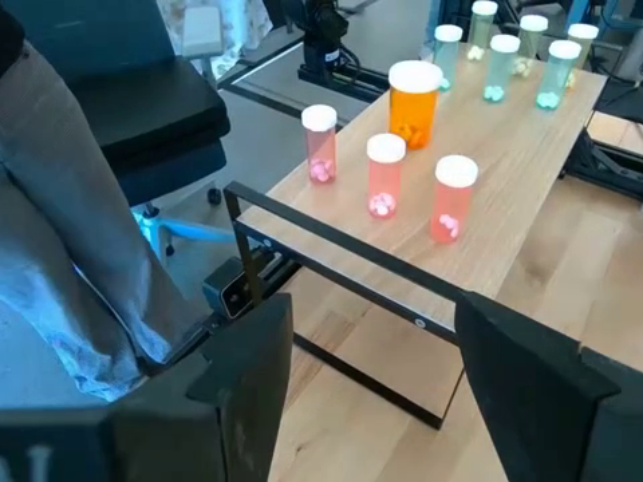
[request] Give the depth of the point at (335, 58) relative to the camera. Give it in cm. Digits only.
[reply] 75.0
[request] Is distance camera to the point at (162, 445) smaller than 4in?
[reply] Yes.
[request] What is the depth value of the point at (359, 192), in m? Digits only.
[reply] 0.357
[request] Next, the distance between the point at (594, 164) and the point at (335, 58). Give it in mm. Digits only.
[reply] 446
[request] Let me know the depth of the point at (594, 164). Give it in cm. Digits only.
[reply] 55.0
